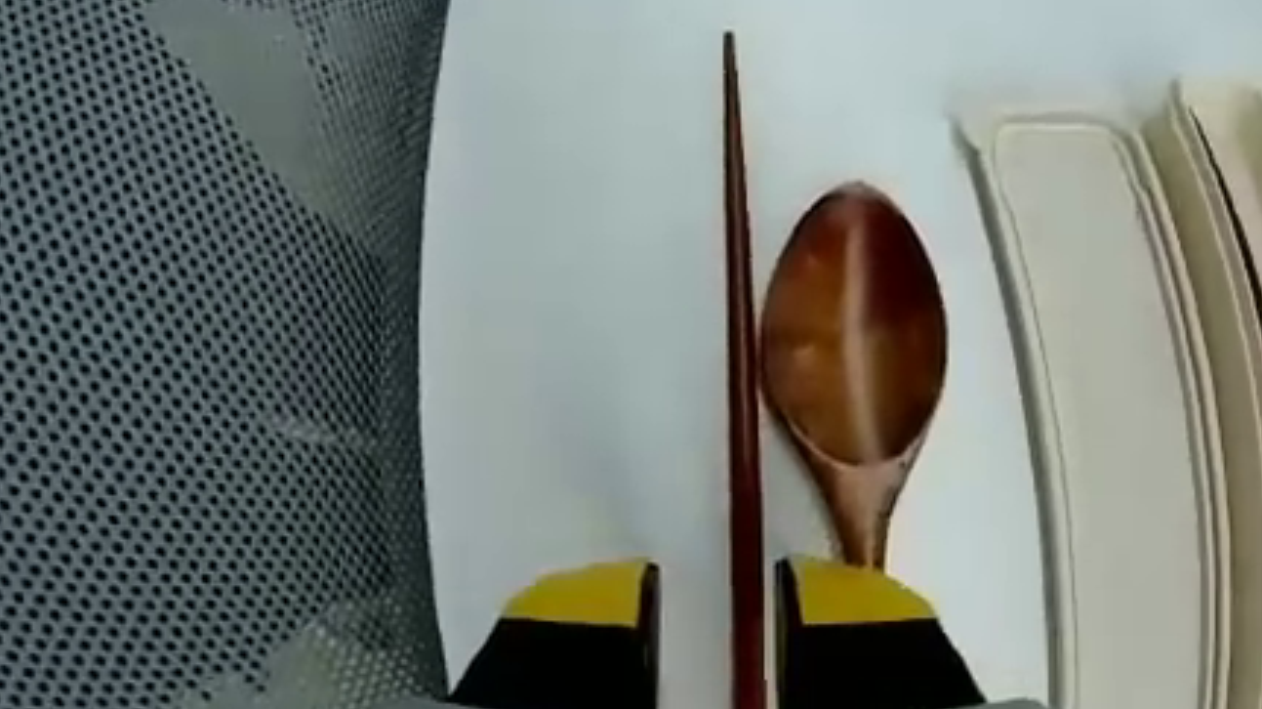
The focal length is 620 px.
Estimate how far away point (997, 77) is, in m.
0.160
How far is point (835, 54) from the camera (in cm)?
16.4
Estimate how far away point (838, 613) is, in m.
0.087
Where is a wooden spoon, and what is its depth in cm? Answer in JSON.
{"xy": [856, 332], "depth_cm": 12.4}
